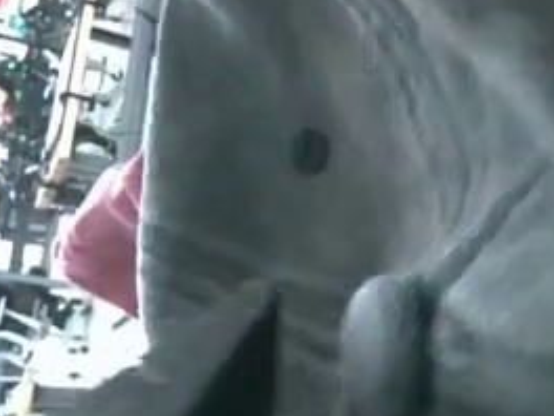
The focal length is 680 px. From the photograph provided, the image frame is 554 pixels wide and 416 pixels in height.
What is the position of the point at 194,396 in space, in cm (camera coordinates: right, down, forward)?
(-0.8, 1.9, 6.9)

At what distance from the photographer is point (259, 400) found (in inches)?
3.57

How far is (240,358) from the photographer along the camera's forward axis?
0.08 meters

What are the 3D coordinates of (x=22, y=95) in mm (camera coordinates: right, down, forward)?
(-1464, -651, 4100)

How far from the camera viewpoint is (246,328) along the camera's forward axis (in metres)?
0.09

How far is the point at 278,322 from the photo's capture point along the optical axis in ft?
0.35

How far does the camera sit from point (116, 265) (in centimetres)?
45.1

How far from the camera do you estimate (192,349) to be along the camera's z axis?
0.263ft

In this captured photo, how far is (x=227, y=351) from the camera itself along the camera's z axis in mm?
80

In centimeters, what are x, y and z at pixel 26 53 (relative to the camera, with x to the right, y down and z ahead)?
(-144.8, -89.9, 411.8)

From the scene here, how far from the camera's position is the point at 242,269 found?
4.73 inches

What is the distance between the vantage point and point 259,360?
0.294ft
